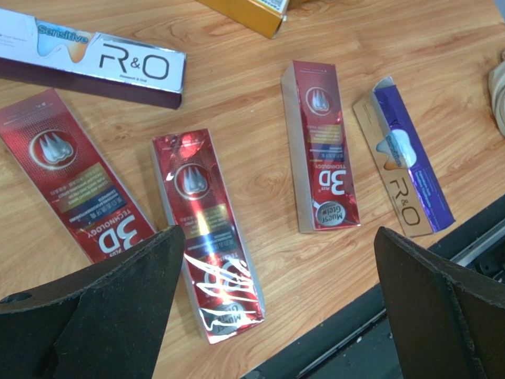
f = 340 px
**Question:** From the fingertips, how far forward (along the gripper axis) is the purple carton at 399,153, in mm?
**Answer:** 218

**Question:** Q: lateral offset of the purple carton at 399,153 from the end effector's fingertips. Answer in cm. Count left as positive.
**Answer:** -14.0

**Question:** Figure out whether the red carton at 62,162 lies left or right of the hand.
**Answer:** left

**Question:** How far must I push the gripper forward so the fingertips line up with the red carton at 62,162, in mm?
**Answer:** 121

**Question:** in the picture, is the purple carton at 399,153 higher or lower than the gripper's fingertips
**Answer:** higher

